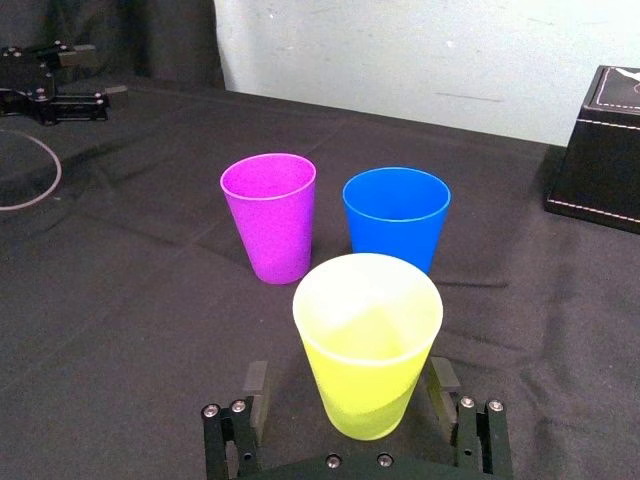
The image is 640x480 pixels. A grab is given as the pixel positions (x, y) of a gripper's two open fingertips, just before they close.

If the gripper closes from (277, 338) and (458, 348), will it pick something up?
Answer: Yes

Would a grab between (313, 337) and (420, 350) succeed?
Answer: No

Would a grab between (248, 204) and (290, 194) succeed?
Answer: No

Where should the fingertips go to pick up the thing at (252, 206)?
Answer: [[213, 220], [332, 203]]

